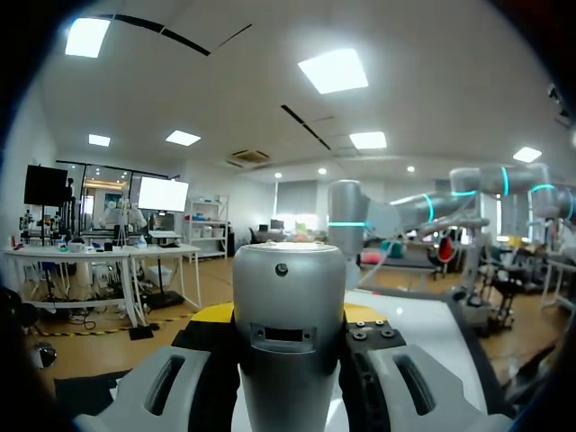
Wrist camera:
The additional distance from the camera to point (296, 71), beyond point (353, 287), is 111 cm.
The additional distance from the camera to point (243, 231), beyond point (183, 316), is 421 cm.
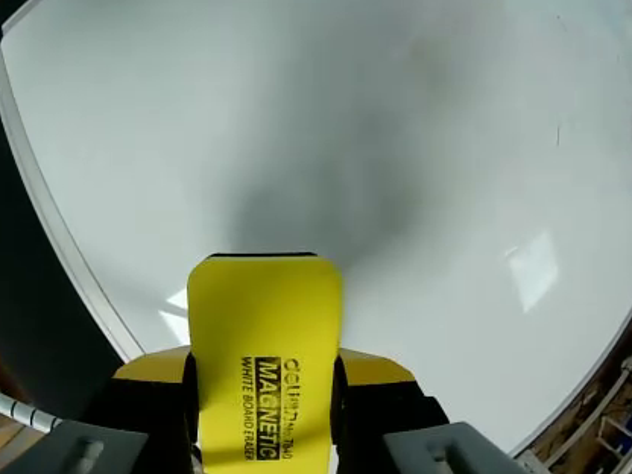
The additional distance from the camera to point (249, 180), beyond the yellow eraser at pixel (265, 360), is 7 cm.
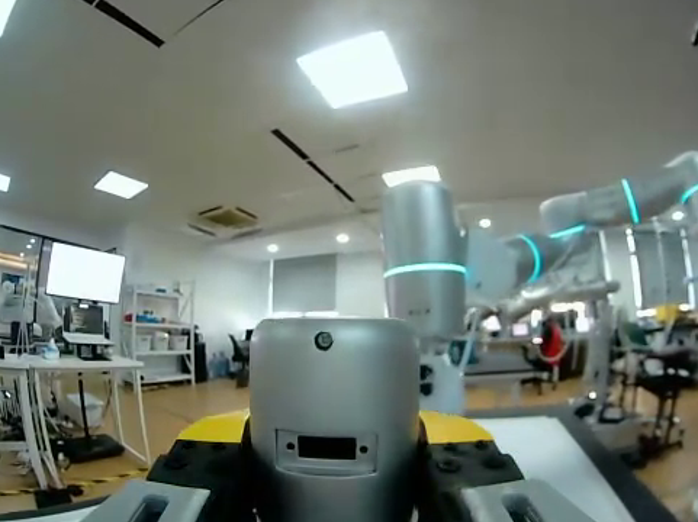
The additional distance from the camera to point (225, 274), beyond point (331, 116), is 336 cm.
